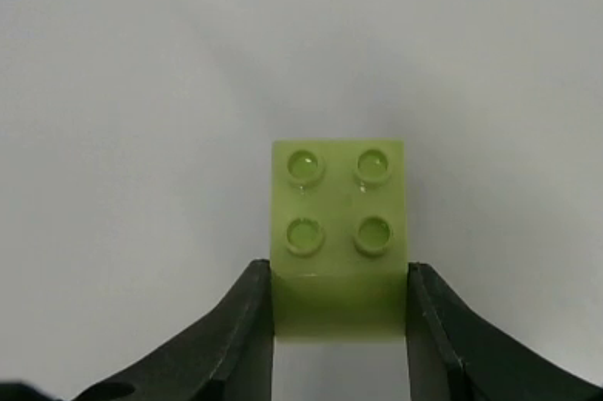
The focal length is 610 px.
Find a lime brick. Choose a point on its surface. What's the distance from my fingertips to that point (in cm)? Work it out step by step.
Where the fingertips would meet: pixel (342, 282), depth ≈ 14.9 cm
Lime brick: pixel (336, 190), depth ≈ 13.9 cm
Ahead = object depth - fingertip depth = 13.9 - 14.9 = -1.0 cm
Right of the fingertips ≈ -0.1 cm
Down from the fingertips ≈ -2.2 cm
Straight-line distance = sqrt(ahead^2 + right^2 + down^2) = sqrt((-1.0)^2 + (-0.1)^2 + (-2.2)^2) = 2.4 cm
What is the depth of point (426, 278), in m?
0.134
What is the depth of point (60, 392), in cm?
22.2
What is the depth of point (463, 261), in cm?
20.7
